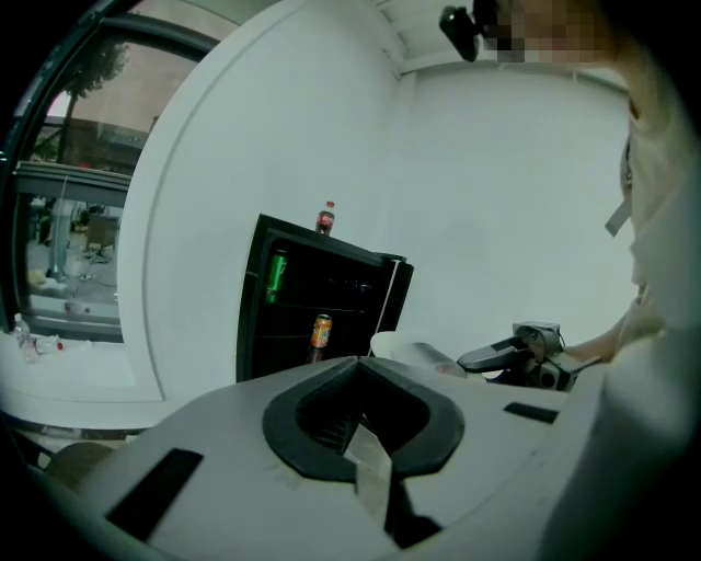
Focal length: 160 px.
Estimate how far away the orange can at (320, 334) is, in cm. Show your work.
True span ≈ 12.6 cm
Edge pixels: (318, 348), (325, 314)
Span in pixels = √((325 - 318)² + (348 - 314)²) = 35 px
Distance from the camera = focal length × true span / span in pixels = 160 × 12.6 / 35 = 57.6 cm
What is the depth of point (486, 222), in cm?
60.4
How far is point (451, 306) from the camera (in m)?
0.674
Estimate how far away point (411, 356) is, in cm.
16.5
